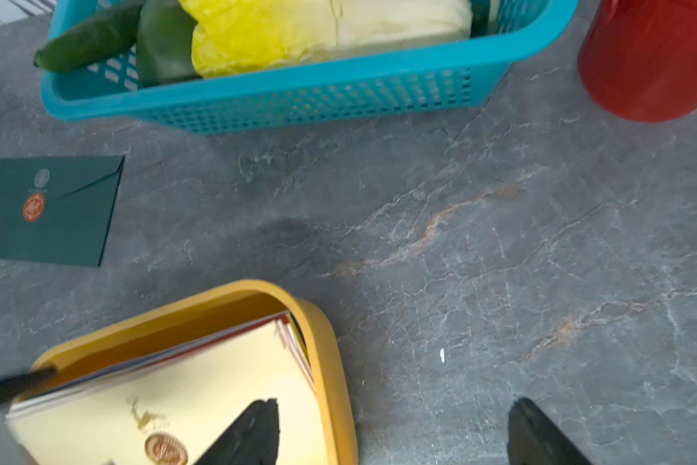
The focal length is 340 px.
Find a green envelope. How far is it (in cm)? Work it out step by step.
Pixel: (38, 214)
Endpoints: (34, 260), (44, 157)
Span in the image = √((44 − 34)² + (260 − 157)²) = 103 px
True span ≈ 11.1 cm
Distance = focal length × true span ÷ span in the image = 340 × 11.1 ÷ 103 = 36.6 cm
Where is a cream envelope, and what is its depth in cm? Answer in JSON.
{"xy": [148, 425], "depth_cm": 21.8}
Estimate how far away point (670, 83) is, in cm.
20.1
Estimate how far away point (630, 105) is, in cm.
23.0
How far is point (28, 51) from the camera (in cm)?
43.2
